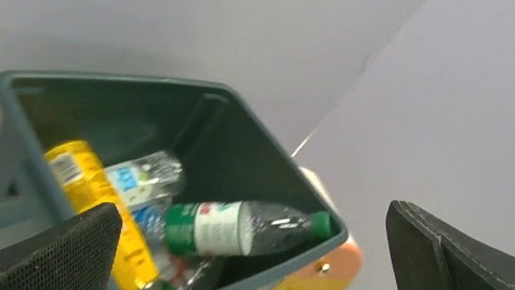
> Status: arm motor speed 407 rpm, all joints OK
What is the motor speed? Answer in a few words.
407 rpm
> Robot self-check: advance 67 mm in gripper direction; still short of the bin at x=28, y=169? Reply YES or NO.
YES.
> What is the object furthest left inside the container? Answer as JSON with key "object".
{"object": "yellow bottle"}
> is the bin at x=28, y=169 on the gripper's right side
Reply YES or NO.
NO.
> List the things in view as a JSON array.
["dark bin", "yellow bottle", "clear bottle with blue and white label", "bottle with green cap", "orange object", "black gripper fingers"]
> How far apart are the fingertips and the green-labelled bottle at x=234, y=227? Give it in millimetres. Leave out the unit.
392
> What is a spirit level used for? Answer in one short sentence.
It shows whether a surface is level or upright.
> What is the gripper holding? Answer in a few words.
Nothing
